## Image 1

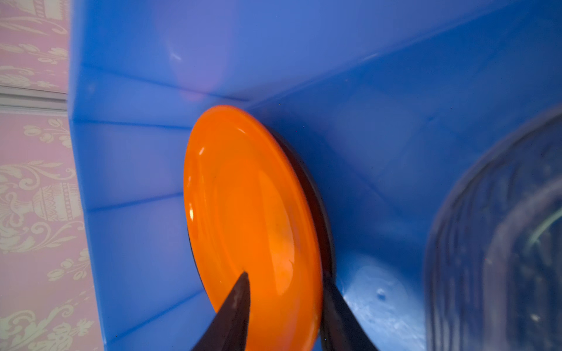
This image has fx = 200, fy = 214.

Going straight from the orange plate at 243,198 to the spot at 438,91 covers 118 mm.
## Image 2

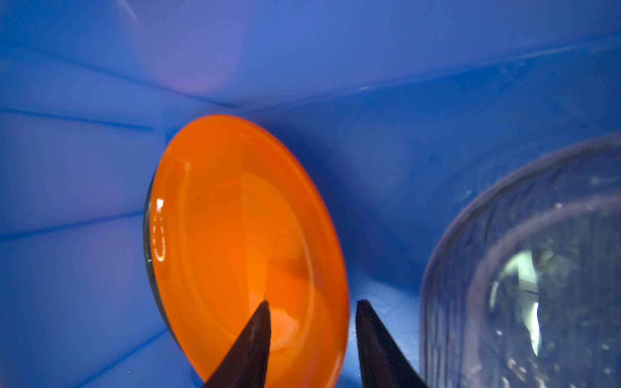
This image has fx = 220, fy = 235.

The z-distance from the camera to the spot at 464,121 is 85 mm.
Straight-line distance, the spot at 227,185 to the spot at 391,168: 93 mm.
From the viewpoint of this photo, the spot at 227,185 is 132 mm away.
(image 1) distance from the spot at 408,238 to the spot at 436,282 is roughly 19 mm
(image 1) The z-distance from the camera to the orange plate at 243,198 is 139 mm.
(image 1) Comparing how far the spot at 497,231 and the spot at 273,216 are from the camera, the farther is the spot at 273,216.
